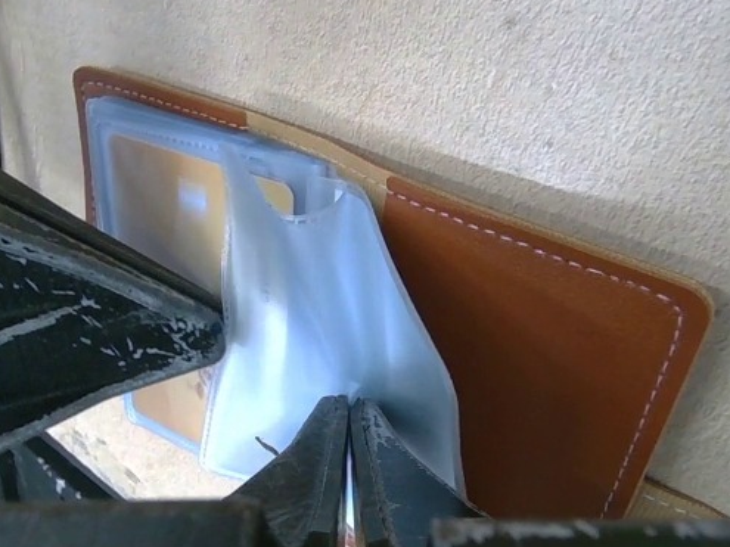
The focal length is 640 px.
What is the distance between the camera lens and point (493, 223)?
0.12 metres

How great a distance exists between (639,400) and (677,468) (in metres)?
0.01

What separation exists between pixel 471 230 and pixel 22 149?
164 mm

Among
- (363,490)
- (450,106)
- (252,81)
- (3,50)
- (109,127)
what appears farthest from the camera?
(3,50)

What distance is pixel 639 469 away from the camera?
11.4 cm

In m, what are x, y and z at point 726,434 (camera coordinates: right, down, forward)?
(0.060, 0.027, 0.104)

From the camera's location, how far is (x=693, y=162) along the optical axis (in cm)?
9.5

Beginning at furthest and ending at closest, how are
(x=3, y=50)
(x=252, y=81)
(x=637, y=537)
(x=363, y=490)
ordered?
(x=3, y=50)
(x=252, y=81)
(x=363, y=490)
(x=637, y=537)

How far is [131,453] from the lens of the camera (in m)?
0.24

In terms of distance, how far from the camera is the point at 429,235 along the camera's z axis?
0.12 meters

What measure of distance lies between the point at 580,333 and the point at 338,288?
0.164 ft

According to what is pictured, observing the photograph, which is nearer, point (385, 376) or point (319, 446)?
point (319, 446)

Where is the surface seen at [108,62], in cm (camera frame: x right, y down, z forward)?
(-6.7, -5.5, 16.9)

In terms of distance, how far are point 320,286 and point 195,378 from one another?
7.1 centimetres

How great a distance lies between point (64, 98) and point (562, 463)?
0.544 feet

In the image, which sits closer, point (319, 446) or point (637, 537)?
point (637, 537)

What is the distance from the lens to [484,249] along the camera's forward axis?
0.387ft

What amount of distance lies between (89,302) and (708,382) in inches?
4.53

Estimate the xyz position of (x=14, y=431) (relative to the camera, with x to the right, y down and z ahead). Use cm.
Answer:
(-7.1, 3.2, 12.7)

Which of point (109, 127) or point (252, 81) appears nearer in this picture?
point (252, 81)

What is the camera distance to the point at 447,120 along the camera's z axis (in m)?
0.12

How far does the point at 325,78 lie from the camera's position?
13.0 cm

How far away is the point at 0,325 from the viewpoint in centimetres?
12.0
